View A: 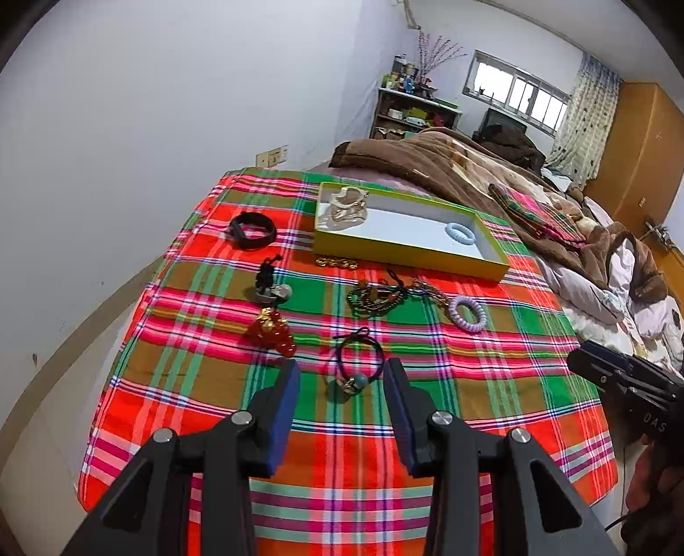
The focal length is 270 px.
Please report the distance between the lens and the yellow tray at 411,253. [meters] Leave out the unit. 0.320
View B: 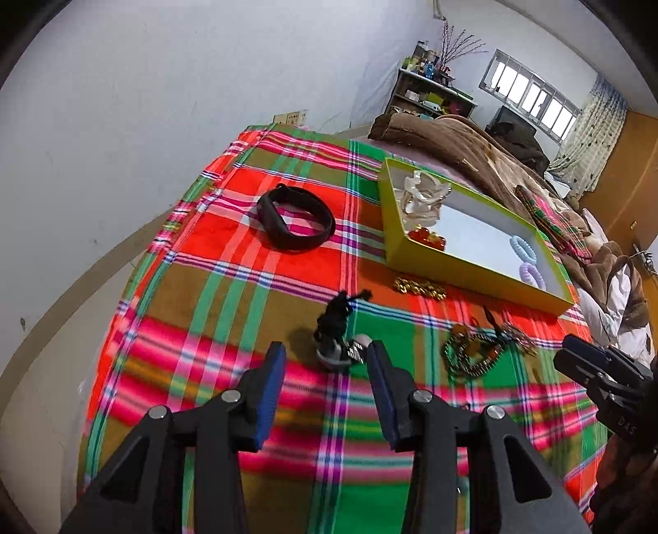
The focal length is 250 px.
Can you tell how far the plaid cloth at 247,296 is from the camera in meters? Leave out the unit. 0.150
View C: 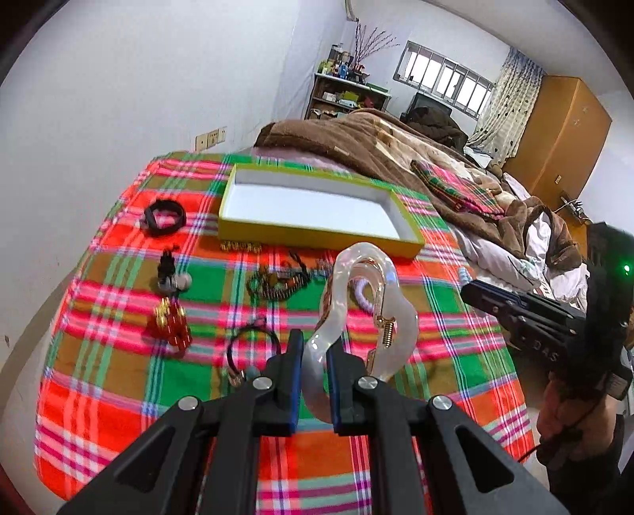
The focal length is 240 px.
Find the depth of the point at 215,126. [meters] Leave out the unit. 1.052
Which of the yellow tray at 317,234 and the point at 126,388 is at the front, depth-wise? point at 126,388
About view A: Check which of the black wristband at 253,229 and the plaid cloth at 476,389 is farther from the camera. black wristband
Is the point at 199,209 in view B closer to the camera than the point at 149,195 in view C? yes
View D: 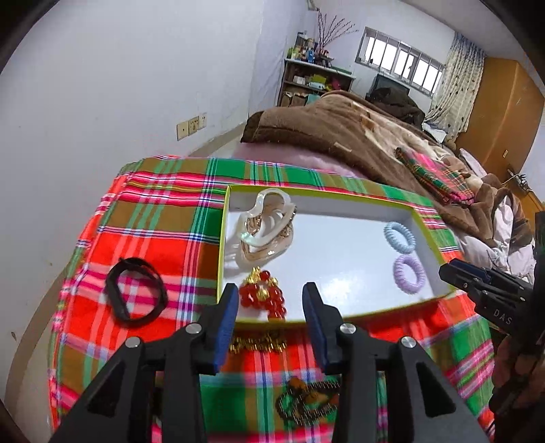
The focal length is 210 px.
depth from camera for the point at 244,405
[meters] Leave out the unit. 0.117
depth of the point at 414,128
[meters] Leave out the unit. 1.252
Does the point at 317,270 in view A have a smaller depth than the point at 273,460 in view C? no
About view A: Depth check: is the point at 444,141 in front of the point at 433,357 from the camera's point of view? no
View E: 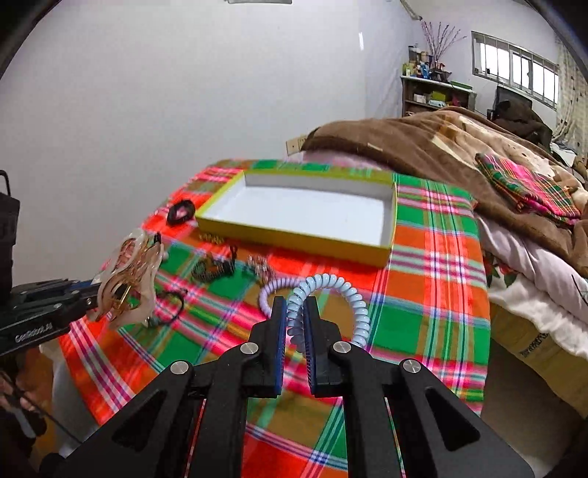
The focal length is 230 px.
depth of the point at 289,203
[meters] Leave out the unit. 0.361
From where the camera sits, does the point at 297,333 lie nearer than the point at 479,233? yes
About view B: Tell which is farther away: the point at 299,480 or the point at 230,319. point at 230,319
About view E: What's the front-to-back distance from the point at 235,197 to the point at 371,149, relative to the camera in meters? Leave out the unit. 0.062
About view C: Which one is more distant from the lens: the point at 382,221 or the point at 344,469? point at 382,221
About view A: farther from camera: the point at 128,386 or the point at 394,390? point at 128,386
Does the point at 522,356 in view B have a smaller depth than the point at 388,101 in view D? yes
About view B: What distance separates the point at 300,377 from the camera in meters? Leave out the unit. 0.130
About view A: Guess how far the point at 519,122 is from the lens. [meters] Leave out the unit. 1.856
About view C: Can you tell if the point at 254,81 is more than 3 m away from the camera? no
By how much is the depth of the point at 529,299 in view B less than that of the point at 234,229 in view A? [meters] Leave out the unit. 0.107
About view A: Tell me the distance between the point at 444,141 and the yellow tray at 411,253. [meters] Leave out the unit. 1.035
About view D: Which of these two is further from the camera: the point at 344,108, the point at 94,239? point at 344,108
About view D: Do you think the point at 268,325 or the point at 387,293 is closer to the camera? point at 268,325
